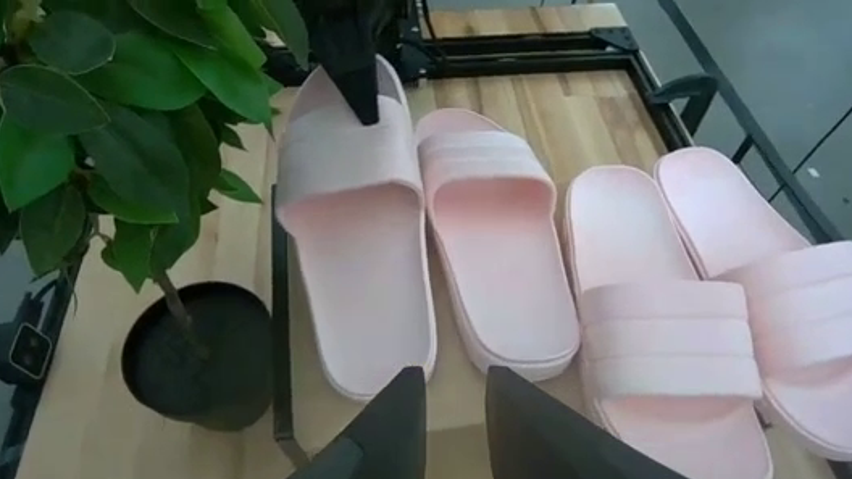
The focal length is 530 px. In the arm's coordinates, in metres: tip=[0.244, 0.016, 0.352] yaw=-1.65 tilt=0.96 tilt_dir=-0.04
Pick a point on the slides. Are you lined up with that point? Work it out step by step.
Slides: pixel (594, 291)
Going straight down, the gripper lands: below the picture
Gap right in the picture ≈ 0.097 m
Gap up in the picture ≈ 0.144 m
Picture right, in the arm's axes = (cos(yaw), sin(yaw)) = (cos(-1.65), sin(-1.65)) = (-0.079, -0.997)
Picture up, in the arm's axes = (-sin(yaw), cos(yaw)) = (0.997, -0.079)
Move = gap right × picture right + gap up × picture up = 0.097 × (-0.079, -0.997) + 0.144 × (0.997, -0.079) = (0.136, -0.108) m
New position = tip + move = (0.244, 0.016) + (0.136, -0.108) = (0.380, -0.092) m
Distance to move = √(0.136² + (-0.108)²) = 0.174 m
Lined up (within 0.02 m)? 0.174 ≥ 0.02, so no
